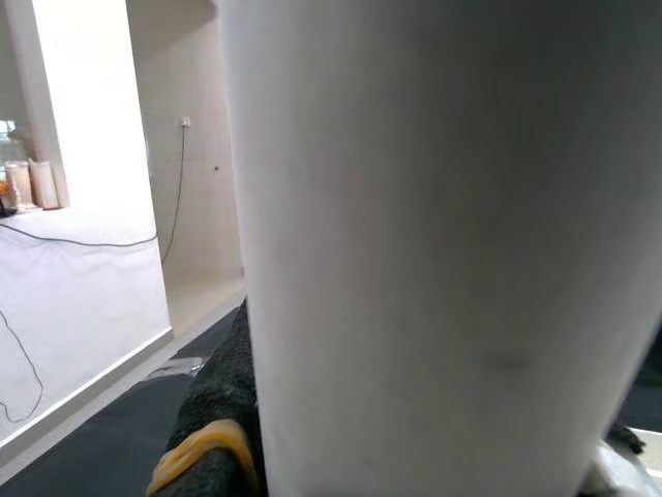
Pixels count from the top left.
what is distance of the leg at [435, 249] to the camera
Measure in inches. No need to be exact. 2 inches.
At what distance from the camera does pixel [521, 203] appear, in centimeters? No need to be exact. 5 centimeters.
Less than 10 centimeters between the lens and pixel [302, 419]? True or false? True.
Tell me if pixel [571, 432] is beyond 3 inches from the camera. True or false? False.
